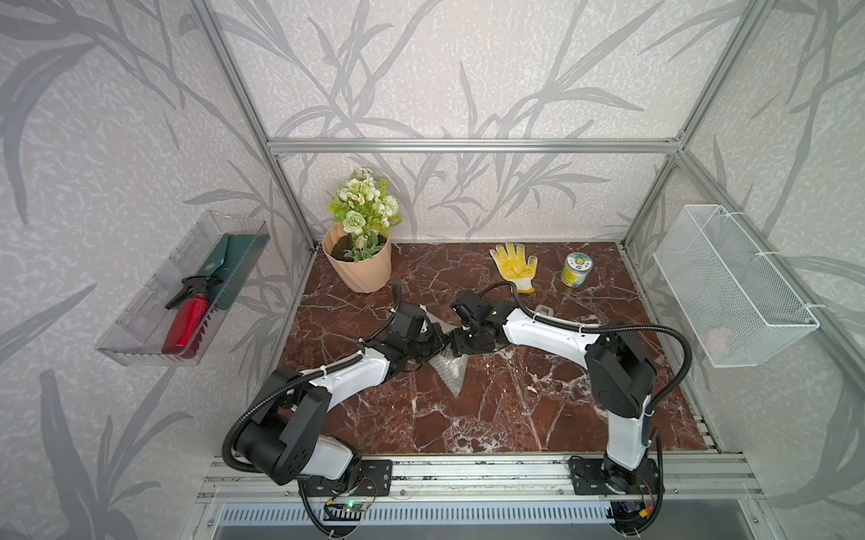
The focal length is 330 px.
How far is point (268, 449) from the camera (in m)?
0.43
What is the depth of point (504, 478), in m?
0.76
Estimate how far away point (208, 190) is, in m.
0.77
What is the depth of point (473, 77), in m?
0.84
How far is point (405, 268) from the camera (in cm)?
115.7
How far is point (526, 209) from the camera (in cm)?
117.4
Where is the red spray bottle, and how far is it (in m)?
(181, 337), 0.573 m
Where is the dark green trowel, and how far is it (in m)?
(228, 262), 0.746 m
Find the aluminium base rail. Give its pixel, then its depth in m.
(219, 478), 0.764 m
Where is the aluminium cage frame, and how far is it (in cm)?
(277, 148), 94.9 cm
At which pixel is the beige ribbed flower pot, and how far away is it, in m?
(370, 276), 0.983 m
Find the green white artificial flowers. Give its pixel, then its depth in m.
(362, 203), 0.917 m
